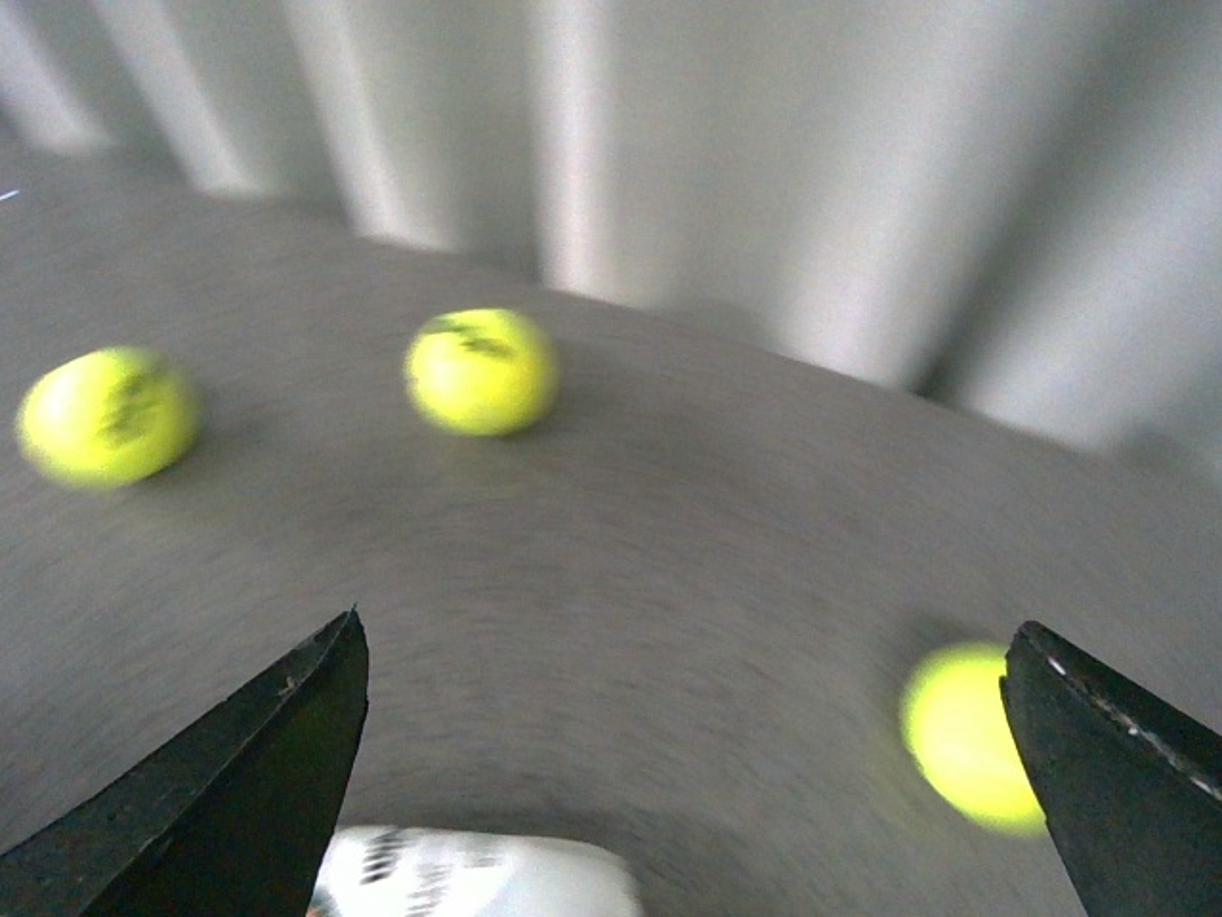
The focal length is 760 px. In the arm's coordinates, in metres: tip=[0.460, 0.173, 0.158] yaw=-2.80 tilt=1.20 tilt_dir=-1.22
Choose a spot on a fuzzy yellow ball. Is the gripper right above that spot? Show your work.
Fuzzy yellow ball: pixel (482, 363)
Spot straight below the gripper: below the image
Offset right in the image ~ -0.076 m
Offset up in the image ~ 0.235 m
Image right, in the arm's axes = (cos(yaw), sin(yaw)) = (cos(-2.80), sin(-2.80)) = (-0.942, -0.335)
Image up, in the arm's axes = (-sin(yaw), cos(yaw)) = (0.335, -0.942)
Move = offset right * image right + offset up * image up = -0.076 * (-0.942, -0.335) + 0.235 * (0.335, -0.942) = (0.150, -0.196) m
Goal = tip + move = (0.460, 0.173) + (0.150, -0.196) = (0.610, -0.023) m
Distance to move = sqrt(0.150**2 + (-0.196)**2) = 0.247 m
Lined up (within 0.02 m)? 0.247 >= 0.02, so no
